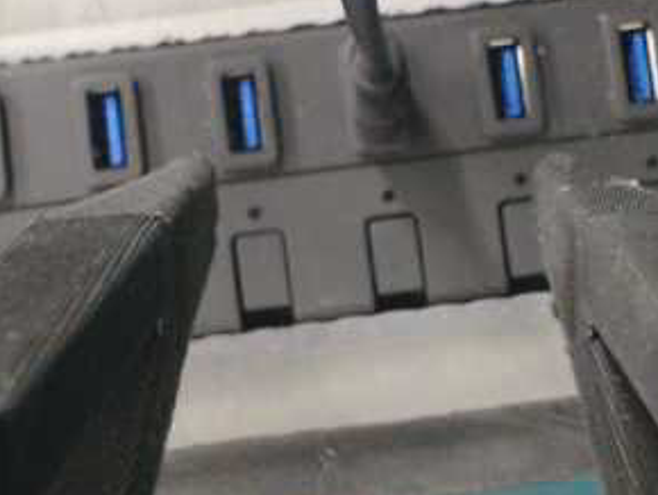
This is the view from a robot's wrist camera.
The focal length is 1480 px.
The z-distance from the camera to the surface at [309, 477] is 9.2 inches.
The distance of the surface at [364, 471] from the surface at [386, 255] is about 1.4 inches.
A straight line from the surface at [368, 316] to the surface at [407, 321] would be 0.2 inches long.
